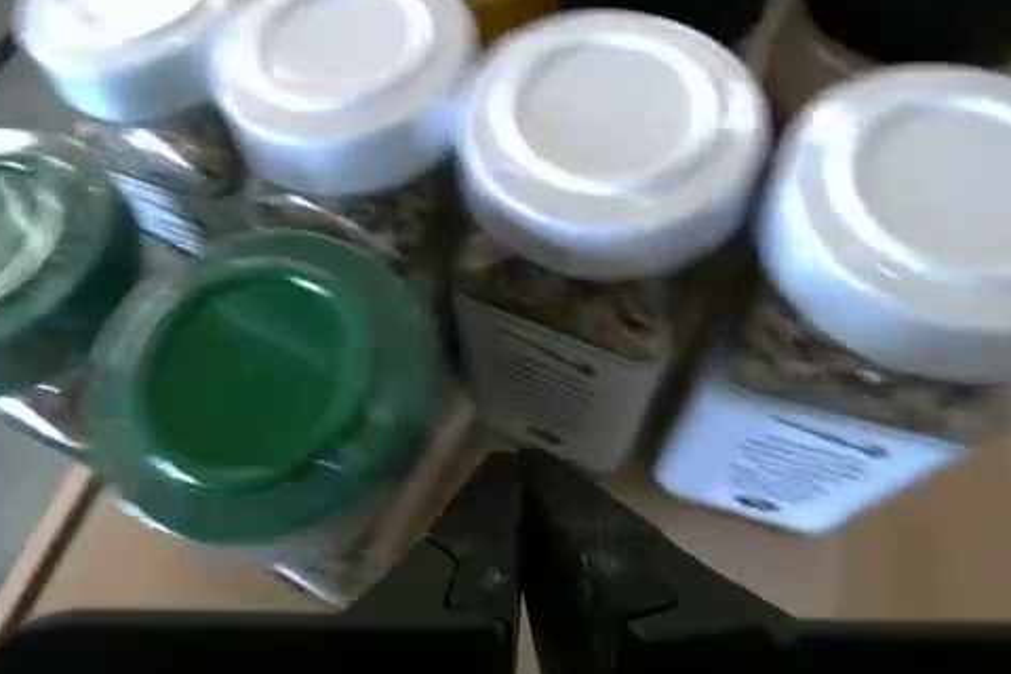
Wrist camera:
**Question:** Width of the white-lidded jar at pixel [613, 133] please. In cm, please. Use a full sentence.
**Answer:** The true width of the white-lidded jar at pixel [613, 133] is 3.8cm.

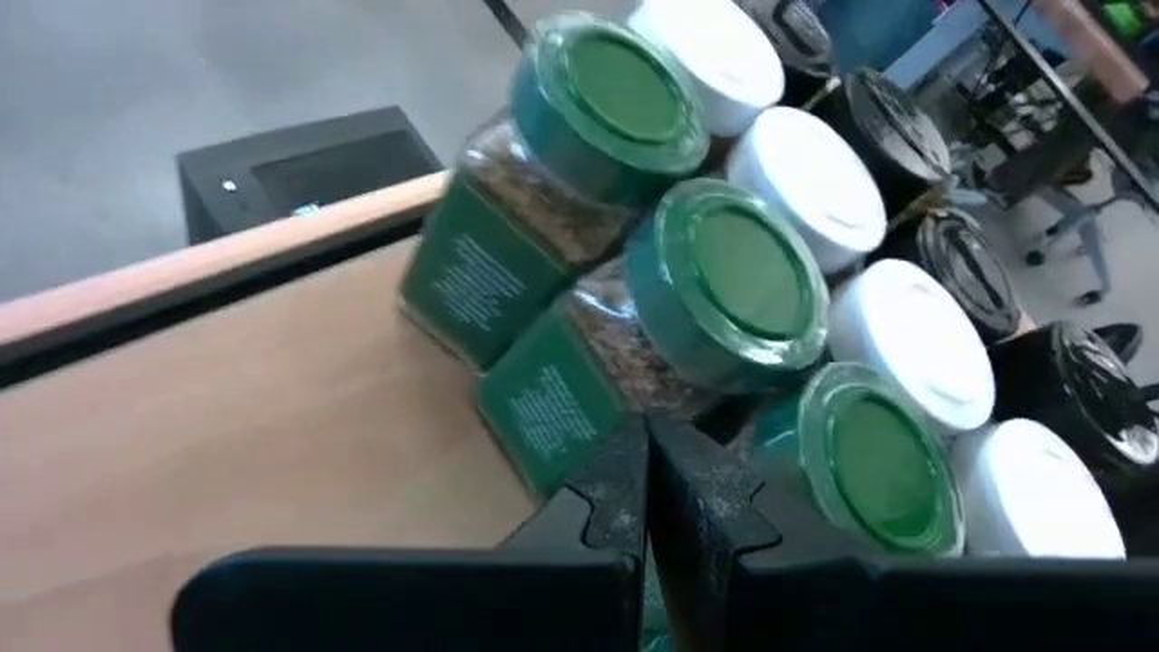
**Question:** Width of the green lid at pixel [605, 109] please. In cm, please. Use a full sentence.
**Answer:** The true width of the green lid at pixel [605, 109] is 4.3cm.

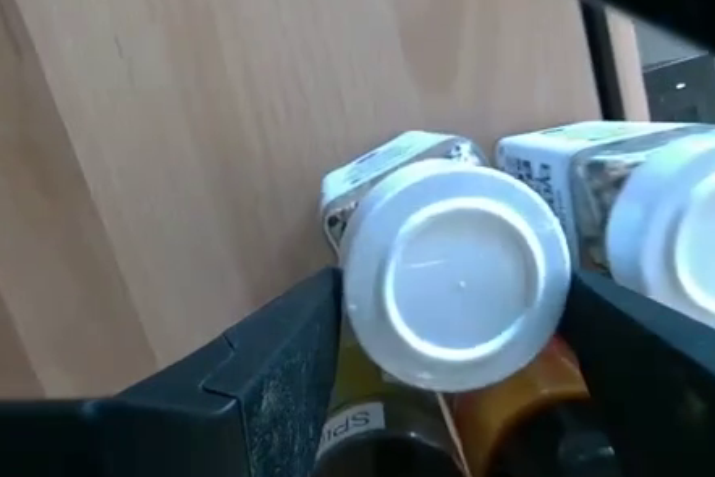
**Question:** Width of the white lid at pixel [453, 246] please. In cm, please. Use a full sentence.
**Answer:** The true width of the white lid at pixel [453, 246] is 4.4cm.

